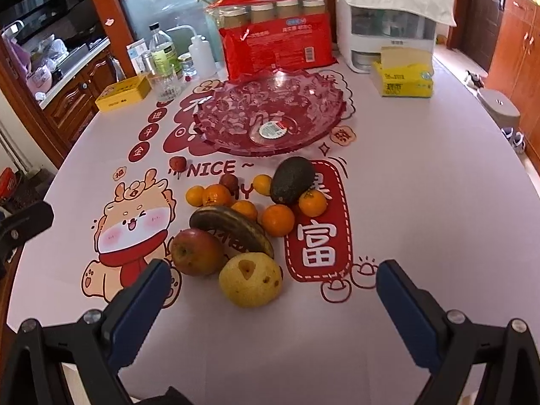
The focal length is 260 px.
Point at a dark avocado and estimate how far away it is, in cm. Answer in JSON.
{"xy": [294, 176], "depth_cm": 36.5}
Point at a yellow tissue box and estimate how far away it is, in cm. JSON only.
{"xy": [410, 80], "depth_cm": 49.3}
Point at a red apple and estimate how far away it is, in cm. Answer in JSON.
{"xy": [198, 254], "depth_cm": 30.6}
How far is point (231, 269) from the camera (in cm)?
28.6
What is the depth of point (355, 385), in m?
0.227
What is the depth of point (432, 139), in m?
0.444
